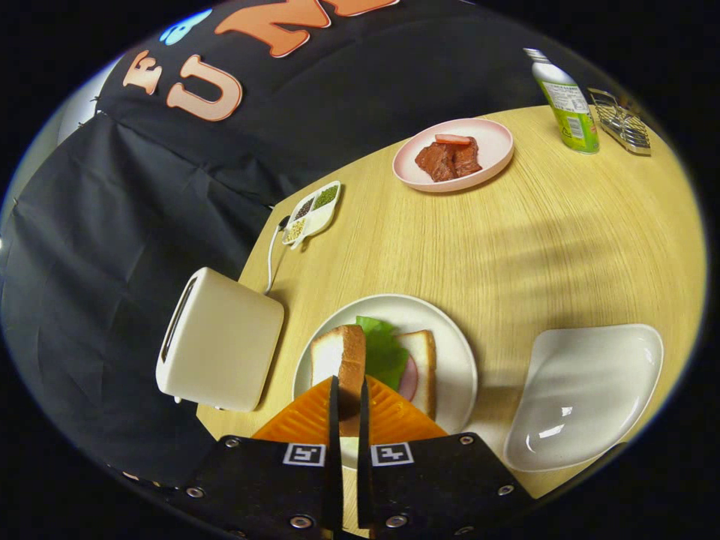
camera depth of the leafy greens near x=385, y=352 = 20cm
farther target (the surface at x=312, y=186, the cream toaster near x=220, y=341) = the surface at x=312, y=186
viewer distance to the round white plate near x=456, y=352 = 18cm
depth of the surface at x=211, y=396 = 25cm
